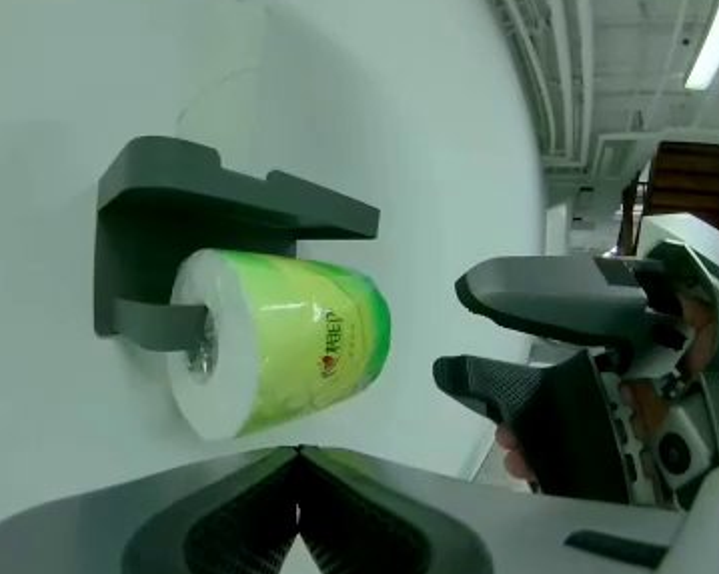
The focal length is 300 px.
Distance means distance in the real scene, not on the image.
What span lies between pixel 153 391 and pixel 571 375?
0.261 metres

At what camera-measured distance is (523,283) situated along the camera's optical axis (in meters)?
0.123

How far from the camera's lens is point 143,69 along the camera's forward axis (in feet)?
0.468

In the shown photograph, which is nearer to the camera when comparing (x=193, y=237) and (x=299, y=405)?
(x=299, y=405)

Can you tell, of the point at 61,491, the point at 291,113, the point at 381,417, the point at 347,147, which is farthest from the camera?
the point at 381,417

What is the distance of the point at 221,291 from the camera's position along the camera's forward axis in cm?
11.9

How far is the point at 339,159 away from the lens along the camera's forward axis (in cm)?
30.9

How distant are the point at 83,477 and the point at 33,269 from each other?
0.147 m

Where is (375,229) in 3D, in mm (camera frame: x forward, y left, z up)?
(217, -12, 42)

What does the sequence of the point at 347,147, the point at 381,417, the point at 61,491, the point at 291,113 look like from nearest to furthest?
1. the point at 61,491
2. the point at 291,113
3. the point at 347,147
4. the point at 381,417

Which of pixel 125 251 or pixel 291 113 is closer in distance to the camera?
pixel 125 251

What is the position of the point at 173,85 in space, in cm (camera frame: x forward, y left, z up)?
(16.2, 12.4, 14.6)

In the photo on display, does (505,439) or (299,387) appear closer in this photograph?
(299,387)

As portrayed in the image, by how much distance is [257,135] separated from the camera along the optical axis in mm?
225

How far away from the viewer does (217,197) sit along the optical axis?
0.114 metres

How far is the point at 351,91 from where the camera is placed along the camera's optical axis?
31.5 centimetres

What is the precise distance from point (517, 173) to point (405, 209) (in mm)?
1036

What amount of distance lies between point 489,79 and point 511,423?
103.9 centimetres

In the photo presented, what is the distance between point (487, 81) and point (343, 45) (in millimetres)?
737

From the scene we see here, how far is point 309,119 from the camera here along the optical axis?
27.0 centimetres

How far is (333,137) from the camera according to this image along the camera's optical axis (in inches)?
11.78

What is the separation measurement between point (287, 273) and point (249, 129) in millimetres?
158

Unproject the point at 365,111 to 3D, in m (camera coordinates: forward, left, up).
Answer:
(0.340, -0.014, 0.213)
